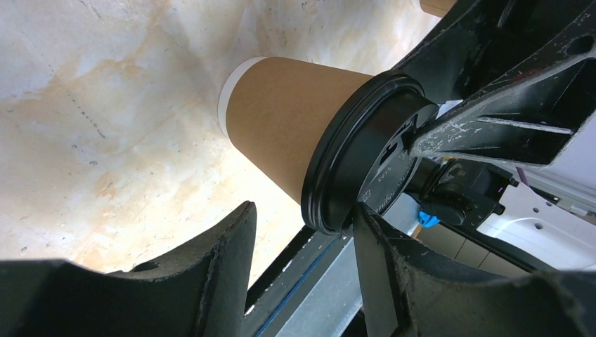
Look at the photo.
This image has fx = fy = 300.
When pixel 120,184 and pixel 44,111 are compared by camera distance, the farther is pixel 120,184.
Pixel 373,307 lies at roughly 4.0 inches from the camera.
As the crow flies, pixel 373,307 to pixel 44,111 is 5.7 inches.
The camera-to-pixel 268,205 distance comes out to 10.8 inches.
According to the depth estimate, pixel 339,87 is 5.4 inches from the camera.
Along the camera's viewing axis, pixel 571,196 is 25.4 inches out.
